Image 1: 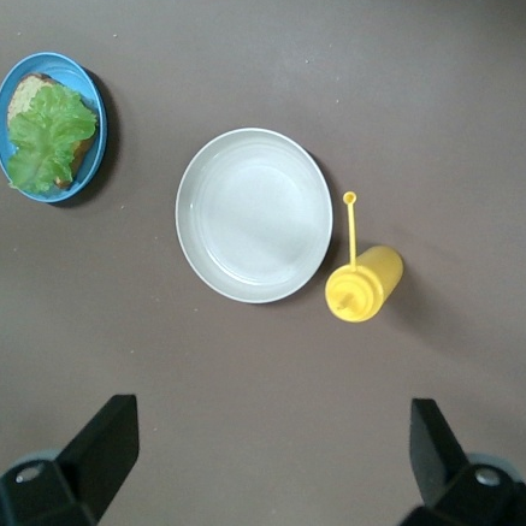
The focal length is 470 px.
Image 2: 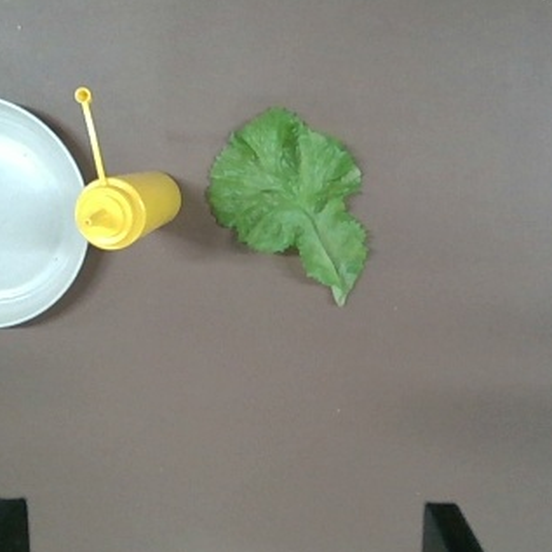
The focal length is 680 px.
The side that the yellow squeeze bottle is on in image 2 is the left.
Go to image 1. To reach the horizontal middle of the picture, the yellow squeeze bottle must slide left.
